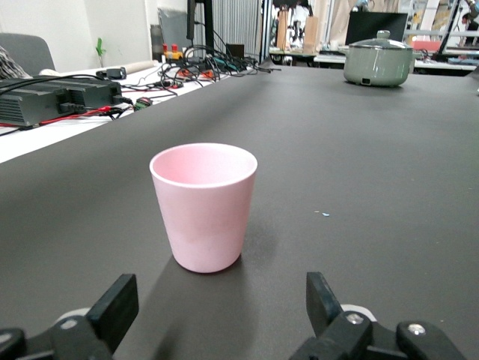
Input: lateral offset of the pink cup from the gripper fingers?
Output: left by 1 cm
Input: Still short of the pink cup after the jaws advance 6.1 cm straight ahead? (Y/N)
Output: N
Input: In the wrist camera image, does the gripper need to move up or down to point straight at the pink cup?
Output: up
